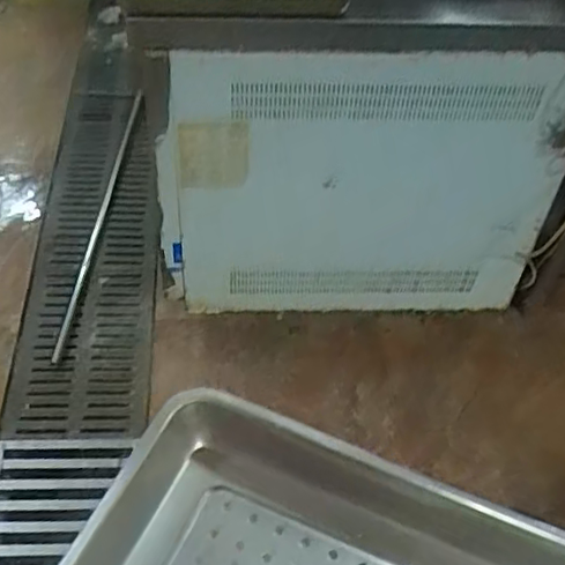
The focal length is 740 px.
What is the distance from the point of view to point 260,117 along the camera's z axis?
1282mm

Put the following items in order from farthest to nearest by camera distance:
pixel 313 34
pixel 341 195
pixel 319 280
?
1. pixel 319 280
2. pixel 341 195
3. pixel 313 34

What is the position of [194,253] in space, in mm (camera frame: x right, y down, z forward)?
(-183, -60, 1536)

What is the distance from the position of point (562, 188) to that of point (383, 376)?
59.1 cm

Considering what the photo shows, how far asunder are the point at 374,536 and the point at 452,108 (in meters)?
0.905

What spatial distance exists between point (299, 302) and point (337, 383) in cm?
21.6

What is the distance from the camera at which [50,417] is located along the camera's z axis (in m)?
1.611

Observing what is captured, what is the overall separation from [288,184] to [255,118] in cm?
17.2

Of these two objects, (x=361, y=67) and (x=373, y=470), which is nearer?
(x=373, y=470)

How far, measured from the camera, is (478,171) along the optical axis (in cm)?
141.8

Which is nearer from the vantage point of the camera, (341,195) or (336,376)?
(341,195)

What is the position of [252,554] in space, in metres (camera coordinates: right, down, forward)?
(-0.024, 0.213, 0.573)

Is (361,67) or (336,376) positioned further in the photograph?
(336,376)

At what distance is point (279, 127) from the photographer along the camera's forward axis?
4.280ft

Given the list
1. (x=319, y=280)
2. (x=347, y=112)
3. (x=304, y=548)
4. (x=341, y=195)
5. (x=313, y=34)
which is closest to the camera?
(x=304, y=548)

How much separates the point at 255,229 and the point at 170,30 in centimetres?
46.8

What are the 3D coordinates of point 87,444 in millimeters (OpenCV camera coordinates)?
(-425, 352, 1585)

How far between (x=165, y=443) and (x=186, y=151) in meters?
0.808

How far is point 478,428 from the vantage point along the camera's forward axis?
1678 millimetres

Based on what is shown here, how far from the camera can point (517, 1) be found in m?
1.295

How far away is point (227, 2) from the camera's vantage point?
3.675 feet

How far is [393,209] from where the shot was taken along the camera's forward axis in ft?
4.868

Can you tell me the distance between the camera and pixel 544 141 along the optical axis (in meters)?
1.367
